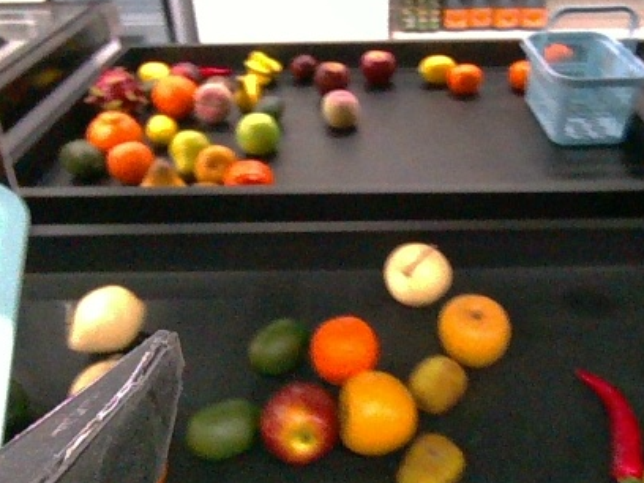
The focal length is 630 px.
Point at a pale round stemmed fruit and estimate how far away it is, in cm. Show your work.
Location: (419, 275)
Edge pixels: (384, 274), (452, 274)
Size in pixels = 452 − 384 = 68 px
Physical size ≈ 10.0 cm
Depth = focal length × physical size ÷ size in pixels = 630 × 10.0 ÷ 68 = 92.6 cm
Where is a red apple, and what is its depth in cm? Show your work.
Location: (299, 423)
Edge pixels: (299, 382), (299, 464)
Size in pixels = 464 − 382 = 82 px
Physical size ≈ 8.6 cm
Depth = focal length × physical size ÷ size in pixels = 630 × 8.6 ÷ 82 = 66.1 cm
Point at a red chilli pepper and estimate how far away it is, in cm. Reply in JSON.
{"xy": [622, 433], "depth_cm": 70.6}
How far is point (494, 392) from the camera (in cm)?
78.8
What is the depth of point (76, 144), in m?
1.290
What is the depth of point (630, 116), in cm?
142.4
